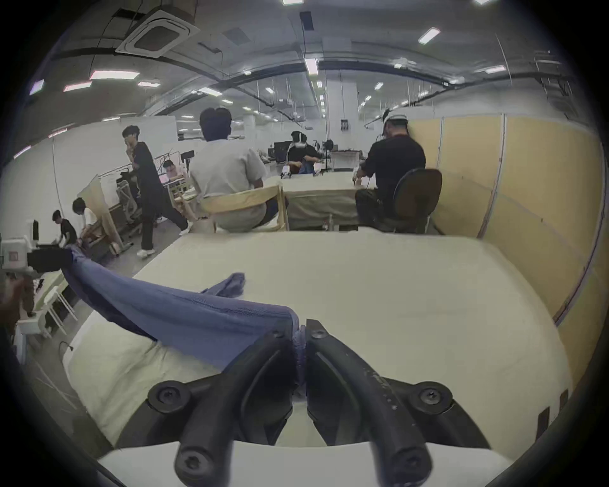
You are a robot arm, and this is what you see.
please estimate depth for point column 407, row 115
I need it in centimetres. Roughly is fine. Roughly 230cm from the viewpoint.
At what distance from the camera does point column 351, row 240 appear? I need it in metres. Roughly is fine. Around 0.83m.
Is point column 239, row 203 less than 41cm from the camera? Nope
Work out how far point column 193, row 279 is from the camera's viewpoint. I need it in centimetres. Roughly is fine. It's roughly 65cm from the lens.
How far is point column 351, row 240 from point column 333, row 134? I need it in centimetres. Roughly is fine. I'd say 574cm.
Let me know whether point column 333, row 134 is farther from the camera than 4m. Yep
